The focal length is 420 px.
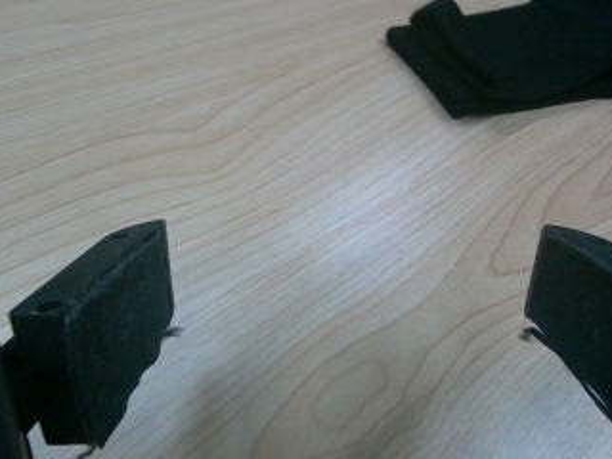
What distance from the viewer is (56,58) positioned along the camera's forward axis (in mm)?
195

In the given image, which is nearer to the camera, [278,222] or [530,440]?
[530,440]

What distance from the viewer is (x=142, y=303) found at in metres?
0.082

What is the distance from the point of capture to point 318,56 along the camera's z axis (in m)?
0.210

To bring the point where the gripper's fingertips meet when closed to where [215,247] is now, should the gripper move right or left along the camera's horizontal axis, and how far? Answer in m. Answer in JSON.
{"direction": "left", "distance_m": 0.042}

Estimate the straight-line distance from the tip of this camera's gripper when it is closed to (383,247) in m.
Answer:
0.033

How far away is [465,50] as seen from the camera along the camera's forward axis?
19.9cm

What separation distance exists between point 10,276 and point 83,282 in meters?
0.080

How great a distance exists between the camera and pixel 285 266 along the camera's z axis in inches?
5.32

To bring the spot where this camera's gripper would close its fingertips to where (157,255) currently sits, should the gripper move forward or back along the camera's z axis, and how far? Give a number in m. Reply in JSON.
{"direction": "back", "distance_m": 0.024}

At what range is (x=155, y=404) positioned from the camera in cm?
10.8

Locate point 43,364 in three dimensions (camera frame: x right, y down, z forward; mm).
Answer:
(-39, 20, 61)

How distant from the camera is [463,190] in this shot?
16.1 cm

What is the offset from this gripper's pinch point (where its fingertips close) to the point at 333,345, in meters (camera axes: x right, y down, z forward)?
(-0.004, 0.027, 0.008)

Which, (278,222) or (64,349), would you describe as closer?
(64,349)

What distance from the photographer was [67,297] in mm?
63

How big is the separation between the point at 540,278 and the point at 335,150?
98 mm

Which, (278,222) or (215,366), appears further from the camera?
(278,222)

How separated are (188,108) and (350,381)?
0.431ft

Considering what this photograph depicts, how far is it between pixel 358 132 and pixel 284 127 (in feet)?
0.105

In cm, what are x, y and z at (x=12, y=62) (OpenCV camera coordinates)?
(-13.6, -7.8, 19.2)

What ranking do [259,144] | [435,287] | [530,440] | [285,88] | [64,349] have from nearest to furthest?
[64,349]
[530,440]
[435,287]
[259,144]
[285,88]

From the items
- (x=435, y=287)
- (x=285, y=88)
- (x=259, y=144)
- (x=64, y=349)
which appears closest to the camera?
(x=64, y=349)

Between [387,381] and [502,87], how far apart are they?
147 mm

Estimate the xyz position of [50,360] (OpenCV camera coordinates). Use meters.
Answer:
(-0.038, 0.019, 0.061)

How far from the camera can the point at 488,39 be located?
0.217 metres

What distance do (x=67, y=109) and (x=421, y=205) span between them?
151 millimetres
